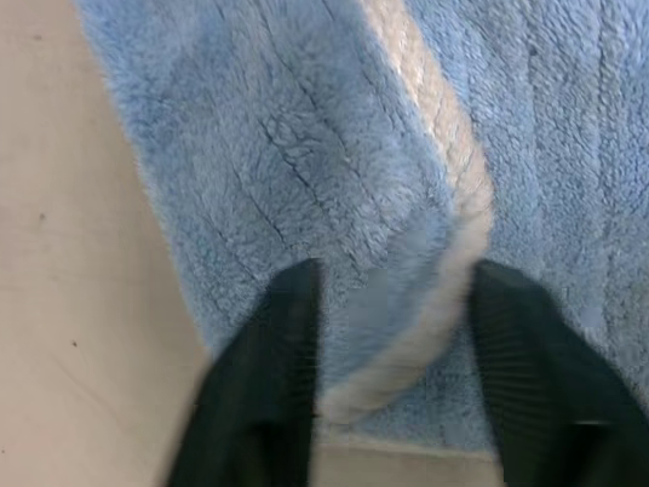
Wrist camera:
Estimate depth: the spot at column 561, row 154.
9.1 cm
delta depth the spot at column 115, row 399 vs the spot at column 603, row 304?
6.7 cm
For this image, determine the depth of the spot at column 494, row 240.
9.8 cm
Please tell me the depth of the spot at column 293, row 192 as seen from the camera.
11.1 cm
